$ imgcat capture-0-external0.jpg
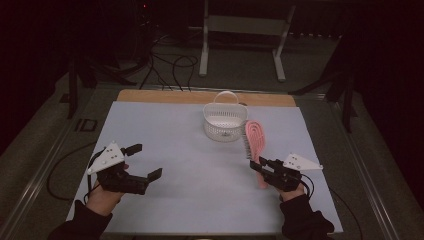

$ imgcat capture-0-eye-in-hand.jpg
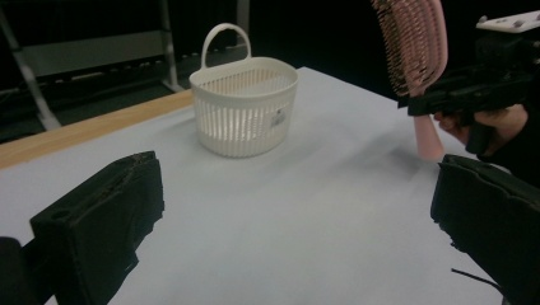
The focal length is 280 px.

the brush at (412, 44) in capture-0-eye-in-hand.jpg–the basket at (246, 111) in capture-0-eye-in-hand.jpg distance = 194 millimetres
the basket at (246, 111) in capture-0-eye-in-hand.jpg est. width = 147 millimetres
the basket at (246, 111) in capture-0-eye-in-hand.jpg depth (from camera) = 345 millimetres
